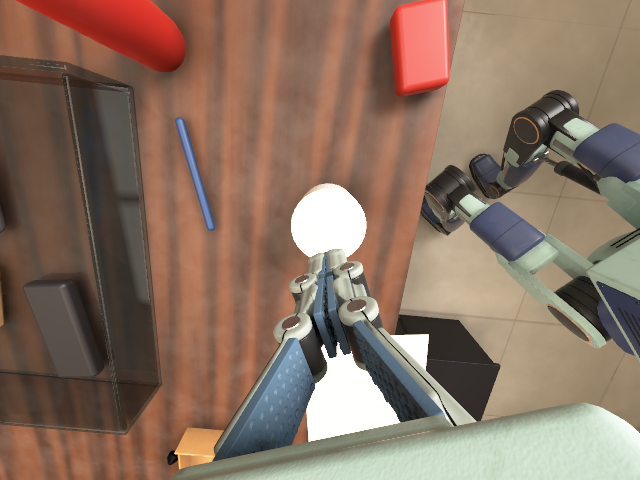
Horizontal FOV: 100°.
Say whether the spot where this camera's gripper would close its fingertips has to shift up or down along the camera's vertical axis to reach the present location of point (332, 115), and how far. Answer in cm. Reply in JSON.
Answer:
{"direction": "up", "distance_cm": 19.2}

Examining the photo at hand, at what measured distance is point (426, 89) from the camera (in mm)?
327

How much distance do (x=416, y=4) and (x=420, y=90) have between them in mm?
85

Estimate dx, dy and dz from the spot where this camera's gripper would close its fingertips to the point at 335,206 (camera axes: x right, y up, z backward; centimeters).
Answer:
(1.1, 6.2, -13.4)

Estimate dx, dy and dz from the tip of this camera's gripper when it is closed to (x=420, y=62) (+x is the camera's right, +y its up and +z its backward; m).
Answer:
(0.110, 0.231, -0.144)

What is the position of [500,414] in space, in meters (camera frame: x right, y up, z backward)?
(0.995, -0.962, -1.479)

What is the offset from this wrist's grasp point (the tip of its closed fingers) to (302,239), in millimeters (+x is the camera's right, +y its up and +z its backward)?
(-27, 25, -147)

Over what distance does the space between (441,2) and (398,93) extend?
94 mm

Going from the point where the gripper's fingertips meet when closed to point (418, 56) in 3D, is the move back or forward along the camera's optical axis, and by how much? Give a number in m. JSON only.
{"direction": "forward", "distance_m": 0.142}

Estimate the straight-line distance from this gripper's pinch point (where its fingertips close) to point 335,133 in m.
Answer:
0.264

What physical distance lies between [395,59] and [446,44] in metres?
0.057

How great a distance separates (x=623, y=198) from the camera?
545 mm

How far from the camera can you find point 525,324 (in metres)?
1.309

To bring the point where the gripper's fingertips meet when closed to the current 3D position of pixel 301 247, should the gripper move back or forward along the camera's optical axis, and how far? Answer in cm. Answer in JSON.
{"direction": "forward", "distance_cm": 15.1}

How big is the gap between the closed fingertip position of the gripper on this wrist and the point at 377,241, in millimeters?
259

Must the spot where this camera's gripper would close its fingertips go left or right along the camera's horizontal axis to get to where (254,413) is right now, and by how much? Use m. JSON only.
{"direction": "left", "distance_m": 0.025}

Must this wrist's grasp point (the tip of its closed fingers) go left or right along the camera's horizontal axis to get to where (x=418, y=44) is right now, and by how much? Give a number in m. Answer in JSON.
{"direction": "right", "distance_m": 0.106}

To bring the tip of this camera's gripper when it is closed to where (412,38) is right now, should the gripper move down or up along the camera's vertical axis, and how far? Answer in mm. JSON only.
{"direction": "up", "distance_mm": 253}

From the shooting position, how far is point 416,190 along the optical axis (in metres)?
0.390

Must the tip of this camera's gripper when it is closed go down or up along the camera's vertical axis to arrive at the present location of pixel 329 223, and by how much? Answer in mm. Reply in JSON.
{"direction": "up", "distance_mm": 43}
